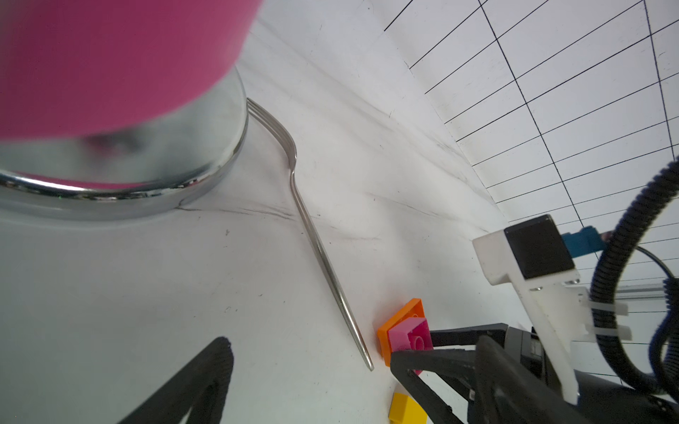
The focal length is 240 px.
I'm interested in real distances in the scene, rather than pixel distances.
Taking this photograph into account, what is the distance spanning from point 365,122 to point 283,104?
0.379ft

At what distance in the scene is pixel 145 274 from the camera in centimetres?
12.0

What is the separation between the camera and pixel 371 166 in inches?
11.07

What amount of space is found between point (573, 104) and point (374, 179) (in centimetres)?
43.1

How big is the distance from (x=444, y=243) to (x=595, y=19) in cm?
39.0

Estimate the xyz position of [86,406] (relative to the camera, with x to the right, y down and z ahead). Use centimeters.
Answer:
(-10.8, 7.4, 9.7)

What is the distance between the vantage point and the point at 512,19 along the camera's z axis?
380mm

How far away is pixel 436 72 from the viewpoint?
1.501 feet

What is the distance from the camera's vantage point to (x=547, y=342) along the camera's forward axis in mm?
131

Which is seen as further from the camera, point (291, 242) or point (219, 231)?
point (291, 242)

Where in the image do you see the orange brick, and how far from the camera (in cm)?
(399,322), 21.3 cm

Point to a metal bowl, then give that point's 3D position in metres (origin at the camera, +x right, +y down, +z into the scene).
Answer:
[147,176], at (-0.100, -0.017, 0.117)

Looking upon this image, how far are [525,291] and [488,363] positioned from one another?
7.8 cm

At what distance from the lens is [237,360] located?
0.137 m

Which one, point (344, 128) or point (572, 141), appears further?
point (572, 141)

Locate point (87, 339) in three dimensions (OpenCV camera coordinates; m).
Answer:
(-0.113, 0.050, 0.102)

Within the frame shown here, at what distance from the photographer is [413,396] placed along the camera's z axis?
17.4 centimetres

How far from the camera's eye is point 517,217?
0.618 m

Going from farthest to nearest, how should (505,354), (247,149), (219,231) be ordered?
(247,149) > (219,231) > (505,354)
